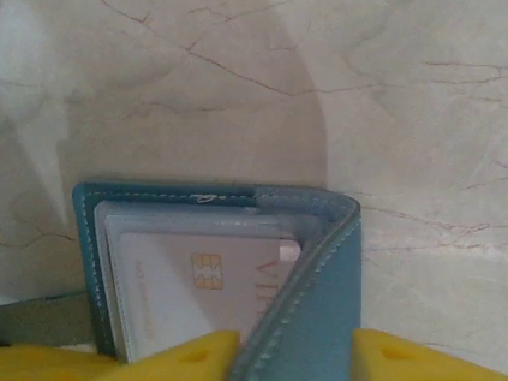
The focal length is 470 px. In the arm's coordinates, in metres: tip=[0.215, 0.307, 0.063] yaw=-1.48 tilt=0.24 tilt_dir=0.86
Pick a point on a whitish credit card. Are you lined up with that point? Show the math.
Whitish credit card: pixel (198, 284)
Where the gripper would land: (295, 354)
Offset right in the image ~ -0.035 m
Offset up in the image ~ -0.009 m, after correcting for the viewing angle (in raw pixels, the point is above the landing spot)
Image right, in the arm's axes = (cos(yaw), sin(yaw)) = (cos(-1.48), sin(-1.48)) = (0.091, -0.996)
Image up, in the arm's axes = (-sin(yaw), cos(yaw)) = (0.996, 0.091)
Move = offset right * image right + offset up * image up = -0.035 * (0.091, -0.996) + (-0.009) * (0.996, 0.091) = (-0.012, 0.034) m
Goal = tip + move = (0.215, 0.307) + (-0.012, 0.034) = (0.203, 0.341) m
Distance to move = sqrt((-0.012)**2 + 0.034**2) = 0.036 m
Lined up (within 0.02 m)? 0.036 >= 0.02, so no
